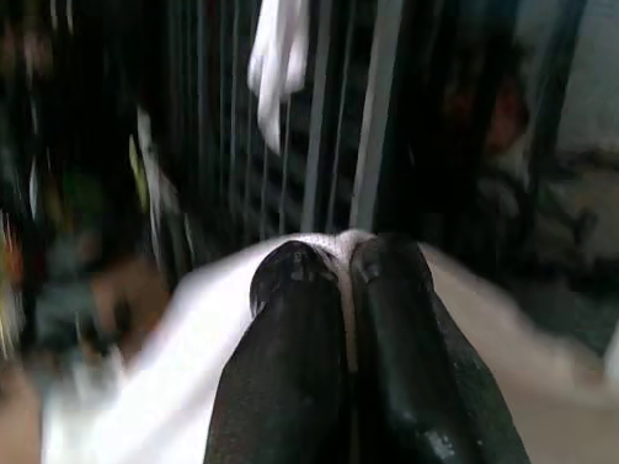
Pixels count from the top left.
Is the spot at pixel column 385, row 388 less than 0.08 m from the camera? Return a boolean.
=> True
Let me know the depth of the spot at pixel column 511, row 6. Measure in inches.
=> I'd say 35.4 in.
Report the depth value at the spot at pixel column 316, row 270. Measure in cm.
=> Somewhere near 8.0 cm.
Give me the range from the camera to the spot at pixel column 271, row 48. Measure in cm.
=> Maybe 115.2 cm.
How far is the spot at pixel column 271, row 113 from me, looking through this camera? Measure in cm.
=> Roughly 126.7 cm.
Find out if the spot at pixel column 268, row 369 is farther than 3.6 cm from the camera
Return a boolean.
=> True
